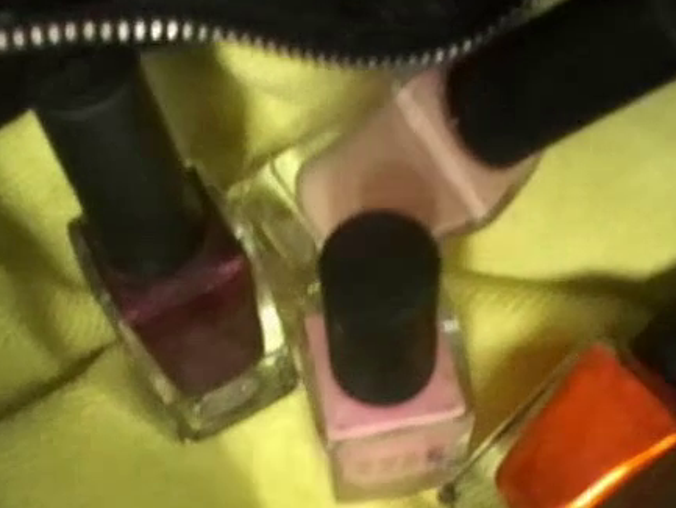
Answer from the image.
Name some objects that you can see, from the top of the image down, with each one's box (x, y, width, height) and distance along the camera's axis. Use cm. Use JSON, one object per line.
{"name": "pink nail polish bottle", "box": [34, 52, 261, 387], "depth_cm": 19.1}
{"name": "pink nail polish bottle", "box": [304, 211, 169, 291], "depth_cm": 19.8}

